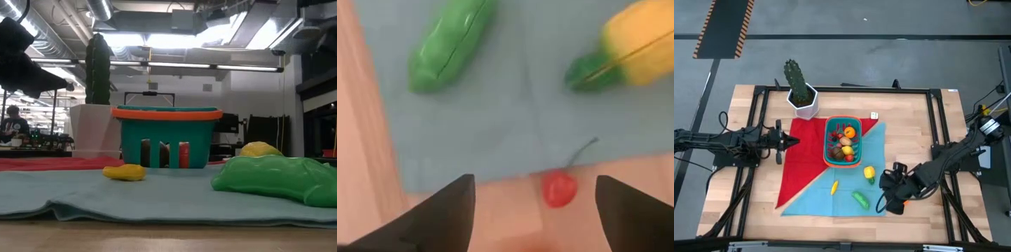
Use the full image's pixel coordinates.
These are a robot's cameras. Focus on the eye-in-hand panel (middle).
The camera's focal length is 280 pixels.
Q1. What's the distance from my viewpoint to the red cherry @ 558,189? Roughly is fine.
A1. 18 cm

Q2. In this image, is the red cherry @ 558,189 narrower than 1.3 cm? Write 1 for yes and 0 for no.
A2. 0

